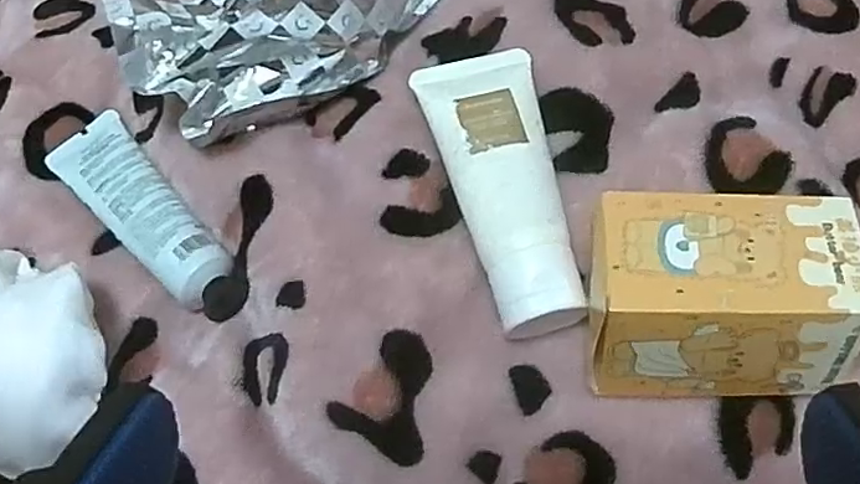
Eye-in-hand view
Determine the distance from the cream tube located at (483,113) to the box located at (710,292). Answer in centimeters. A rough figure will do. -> Around 11 centimeters.
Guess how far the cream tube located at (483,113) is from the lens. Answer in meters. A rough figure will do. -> It's about 0.27 meters away.
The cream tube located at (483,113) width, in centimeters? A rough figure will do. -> The cream tube located at (483,113): about 3 centimeters.
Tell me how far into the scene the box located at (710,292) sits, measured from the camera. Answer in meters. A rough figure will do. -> 0.20 meters from the camera.
